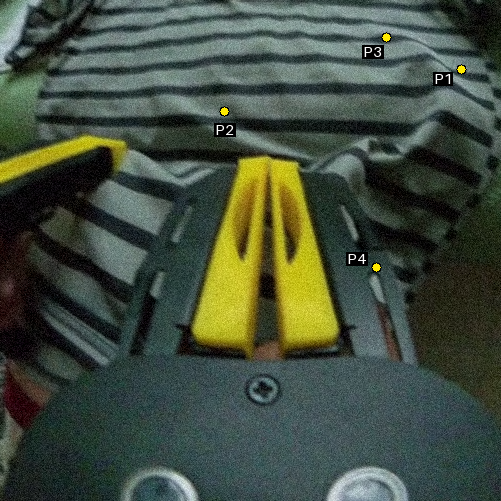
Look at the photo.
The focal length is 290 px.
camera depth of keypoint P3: 176mm
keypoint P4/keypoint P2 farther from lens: keypoint P2
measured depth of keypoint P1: 162mm
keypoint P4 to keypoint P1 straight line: 217mm
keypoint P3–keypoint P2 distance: 154mm
